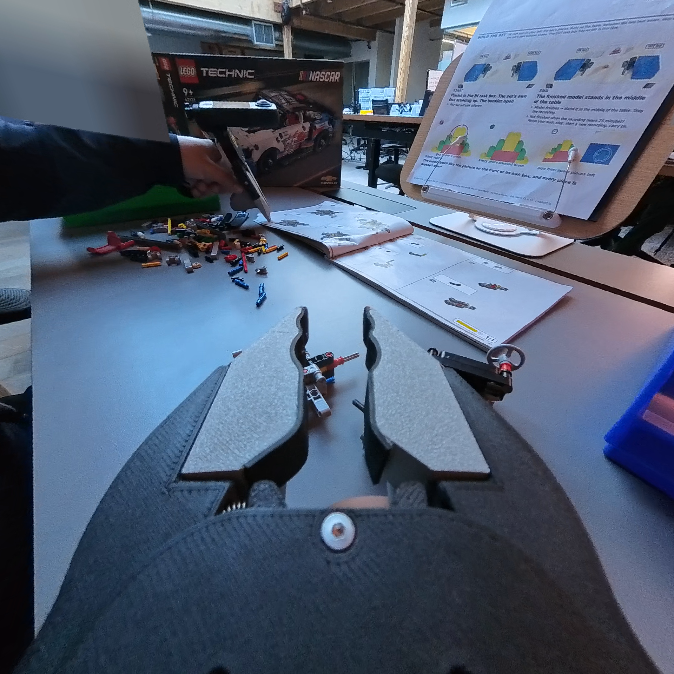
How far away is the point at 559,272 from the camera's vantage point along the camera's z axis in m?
0.417

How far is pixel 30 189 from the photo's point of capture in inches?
13.60

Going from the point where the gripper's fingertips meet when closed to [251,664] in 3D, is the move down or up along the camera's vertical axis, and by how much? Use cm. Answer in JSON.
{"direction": "down", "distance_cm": 5.7}

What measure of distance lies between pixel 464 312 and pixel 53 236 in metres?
0.654

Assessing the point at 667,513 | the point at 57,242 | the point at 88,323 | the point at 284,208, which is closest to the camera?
the point at 667,513

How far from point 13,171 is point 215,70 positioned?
52.8cm

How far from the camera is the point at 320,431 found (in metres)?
0.202

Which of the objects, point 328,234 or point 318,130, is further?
point 318,130

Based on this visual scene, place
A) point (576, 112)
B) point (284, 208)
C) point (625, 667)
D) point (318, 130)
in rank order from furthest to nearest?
point (318, 130) > point (284, 208) > point (576, 112) > point (625, 667)

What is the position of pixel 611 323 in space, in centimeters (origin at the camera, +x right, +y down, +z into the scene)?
(30.7, -1.5, 31.6)

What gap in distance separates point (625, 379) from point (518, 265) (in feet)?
0.773

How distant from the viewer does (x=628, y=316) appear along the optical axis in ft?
1.072

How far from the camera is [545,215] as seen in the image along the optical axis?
386mm

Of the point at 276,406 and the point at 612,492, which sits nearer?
the point at 276,406

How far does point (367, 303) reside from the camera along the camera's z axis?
0.338 meters

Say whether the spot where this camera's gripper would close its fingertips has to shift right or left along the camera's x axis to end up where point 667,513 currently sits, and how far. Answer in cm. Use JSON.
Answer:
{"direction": "right", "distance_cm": 19.3}

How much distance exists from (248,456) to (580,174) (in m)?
0.519

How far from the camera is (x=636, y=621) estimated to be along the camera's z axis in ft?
0.423

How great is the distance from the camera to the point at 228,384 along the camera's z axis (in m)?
0.087

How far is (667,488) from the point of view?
16.6cm

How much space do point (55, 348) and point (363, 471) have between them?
29.9 centimetres

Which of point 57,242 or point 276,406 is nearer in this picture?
point 276,406

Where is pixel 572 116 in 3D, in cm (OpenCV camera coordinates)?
(31.6, -29.7, 38.0)

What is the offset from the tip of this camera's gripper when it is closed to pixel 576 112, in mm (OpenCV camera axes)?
(320, -285, 224)

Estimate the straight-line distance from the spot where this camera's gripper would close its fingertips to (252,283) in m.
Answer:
0.248

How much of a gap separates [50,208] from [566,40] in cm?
73.1

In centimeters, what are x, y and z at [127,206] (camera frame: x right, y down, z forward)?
(-38.9, -24.2, 52.5)
